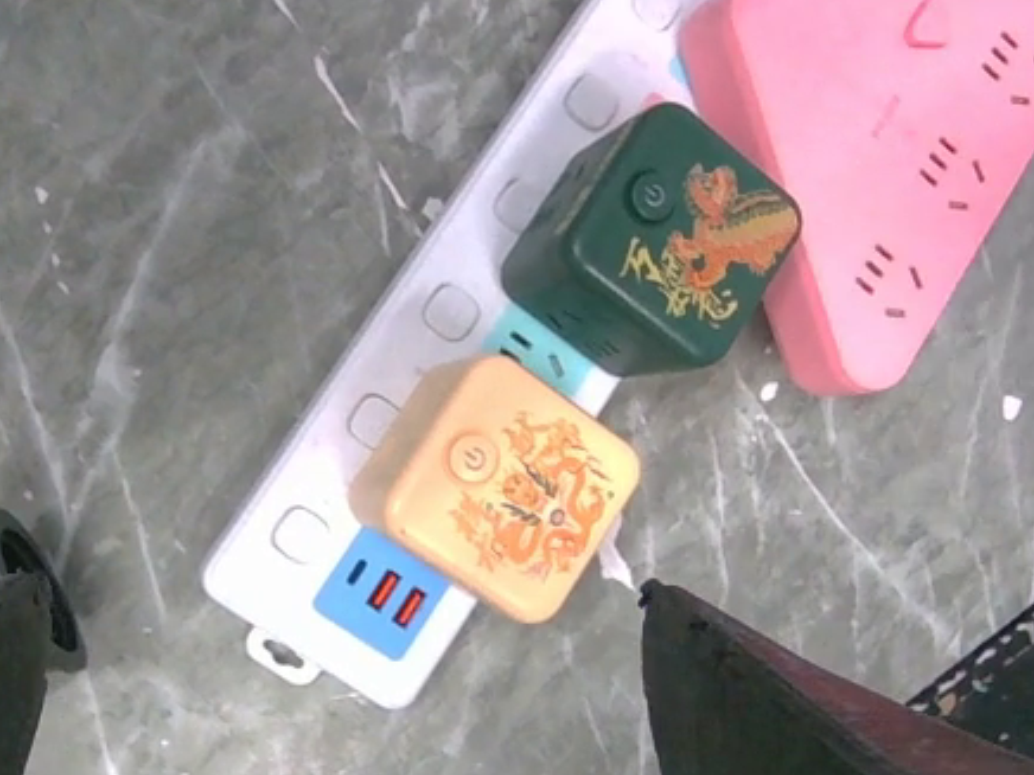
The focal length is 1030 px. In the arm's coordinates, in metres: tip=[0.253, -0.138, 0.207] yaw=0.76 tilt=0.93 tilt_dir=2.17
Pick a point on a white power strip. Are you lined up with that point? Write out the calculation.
White power strip: pixel (292, 543)
Going straight down, the gripper lands at: (251, 546)
Offset right in the picture ≈ 0.012 m
Offset up in the picture ≈ 0.001 m
Picture right, in the arm's axes = (cos(yaw), sin(yaw)) = (cos(0.76), sin(0.76)) = (0.725, 0.689)
Picture up, in the arm's axes = (-sin(yaw), cos(yaw)) = (-0.689, 0.725)
Move = offset right * picture right + offset up * picture up = 0.012 * (0.725, 0.689) + 0.001 * (-0.689, 0.725) = (0.008, 0.009) m
Target = tip + move = (0.253, -0.138) + (0.008, 0.009) = (0.261, -0.129) m
Distance to move = sqrt(0.008^2 + 0.009^2) = 0.012 m
Lined up (within 0.02 m)? 0.012 < 0.02, so yes
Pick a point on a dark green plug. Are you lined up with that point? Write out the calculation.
Dark green plug: pixel (662, 233)
Going straight down, the gripper lands at: (251, 546)
Offset right in the picture ≈ 0.102 m
Offset up in the picture ≈ 0.087 m
Picture right, in the arm's axes = (cos(yaw), sin(yaw)) = (cos(0.76), sin(0.76)) = (0.725, 0.689)
Picture up, in the arm's axes = (-sin(yaw), cos(yaw)) = (-0.689, 0.725)
Move = offset right * picture right + offset up * picture up = 0.102 * (0.725, 0.689) + 0.087 * (-0.689, 0.725) = (0.014, 0.133) m
Target = tip + move = (0.253, -0.138) + (0.014, 0.133) = (0.267, -0.005) m
Distance to move = sqrt(0.014^2 + 0.133^2) = 0.134 m
Lined up (within 0.02 m)? 0.134 >= 0.02, so no
